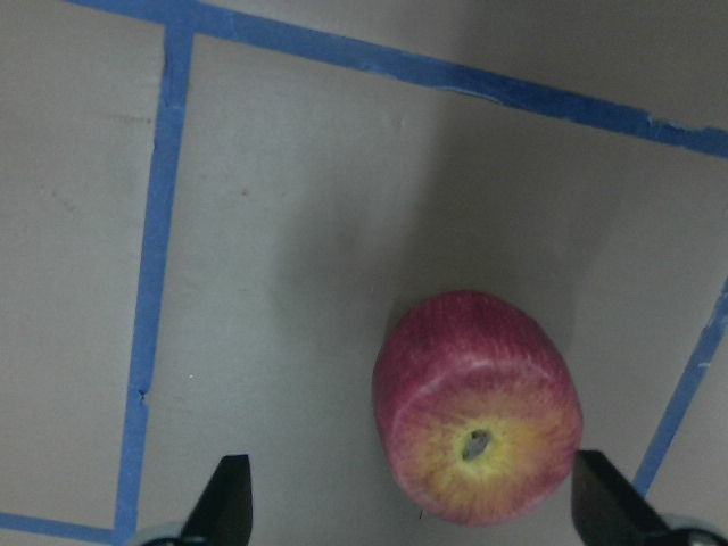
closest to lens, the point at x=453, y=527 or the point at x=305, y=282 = The point at x=305, y=282
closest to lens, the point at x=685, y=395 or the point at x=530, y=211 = The point at x=530, y=211
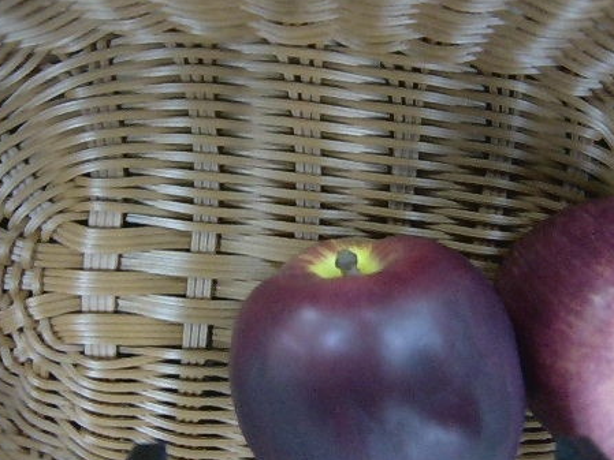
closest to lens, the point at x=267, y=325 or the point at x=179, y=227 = The point at x=267, y=325
